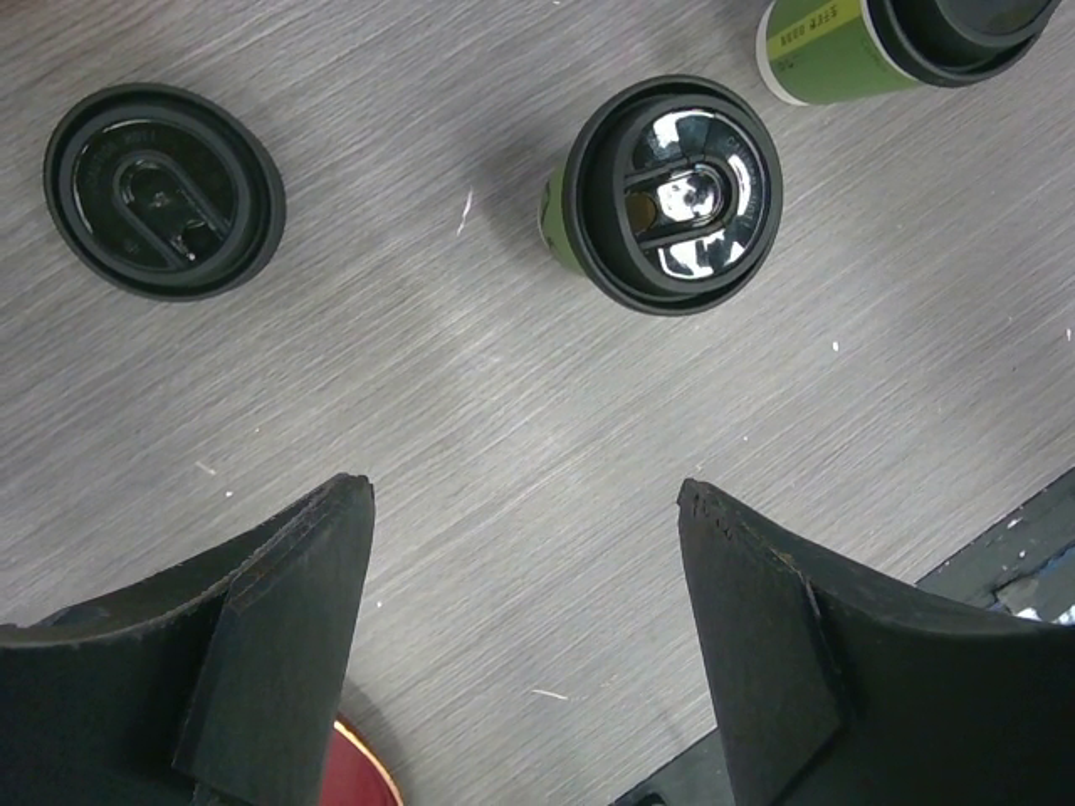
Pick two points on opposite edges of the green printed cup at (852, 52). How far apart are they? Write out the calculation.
Actual size ≈ 12.4 cm
Edges: (756, 52), (1025, 52)
Apparent size = 1025 - 756 = 269 px
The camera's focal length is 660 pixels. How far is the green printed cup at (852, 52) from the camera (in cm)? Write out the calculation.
Distance = focal length × actual size / apparent size = 660 × 12.4 / 269 = 30.4 cm
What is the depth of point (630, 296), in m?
0.257
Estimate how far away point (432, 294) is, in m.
0.344
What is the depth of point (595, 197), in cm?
23.8
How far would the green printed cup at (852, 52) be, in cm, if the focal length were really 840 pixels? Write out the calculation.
Distance = focal length × actual size / apparent size = 840 × 12.4 / 269 = 38.7 cm
